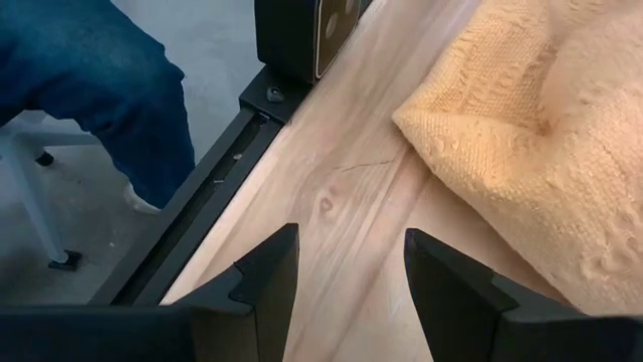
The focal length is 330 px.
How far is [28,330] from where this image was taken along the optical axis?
0.113 ft

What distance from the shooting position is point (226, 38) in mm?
1204

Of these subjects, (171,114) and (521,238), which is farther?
(171,114)

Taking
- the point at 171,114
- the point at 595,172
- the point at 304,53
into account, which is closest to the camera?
the point at 595,172

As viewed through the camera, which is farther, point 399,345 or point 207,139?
point 207,139

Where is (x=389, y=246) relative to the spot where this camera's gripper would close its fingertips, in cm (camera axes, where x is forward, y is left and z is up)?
(1.8, -1.6, -0.6)

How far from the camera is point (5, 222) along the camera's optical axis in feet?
2.806

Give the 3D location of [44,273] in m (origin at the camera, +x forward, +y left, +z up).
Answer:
(0.820, 0.706, -0.230)

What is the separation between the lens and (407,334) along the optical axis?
0.115 meters

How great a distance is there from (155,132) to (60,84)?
0.134m

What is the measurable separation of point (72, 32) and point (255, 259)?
1.656 ft

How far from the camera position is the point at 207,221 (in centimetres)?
12.3

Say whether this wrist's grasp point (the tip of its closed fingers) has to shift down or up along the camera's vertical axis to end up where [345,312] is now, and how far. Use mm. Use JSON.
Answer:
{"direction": "down", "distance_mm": 27}

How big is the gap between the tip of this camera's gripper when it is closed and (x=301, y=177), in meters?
0.038

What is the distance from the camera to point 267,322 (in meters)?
0.066

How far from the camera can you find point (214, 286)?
6.4 cm

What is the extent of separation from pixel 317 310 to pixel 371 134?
7.8 cm

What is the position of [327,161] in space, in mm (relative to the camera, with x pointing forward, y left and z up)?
(139, -3, 9)

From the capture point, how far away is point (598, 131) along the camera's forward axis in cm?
10.1

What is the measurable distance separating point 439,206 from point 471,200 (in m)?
0.017

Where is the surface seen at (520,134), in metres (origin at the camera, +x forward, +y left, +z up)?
(0.122, -0.076, 0.018)

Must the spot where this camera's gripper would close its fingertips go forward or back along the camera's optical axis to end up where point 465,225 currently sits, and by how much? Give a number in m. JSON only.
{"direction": "forward", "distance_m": 0.025}

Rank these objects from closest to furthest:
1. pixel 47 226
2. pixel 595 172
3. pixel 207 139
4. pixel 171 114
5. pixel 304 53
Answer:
1. pixel 595 172
2. pixel 304 53
3. pixel 171 114
4. pixel 47 226
5. pixel 207 139

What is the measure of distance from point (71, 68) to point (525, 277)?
1.759ft

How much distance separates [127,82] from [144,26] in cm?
92.6

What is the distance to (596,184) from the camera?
0.099 meters

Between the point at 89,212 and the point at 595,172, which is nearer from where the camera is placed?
the point at 595,172
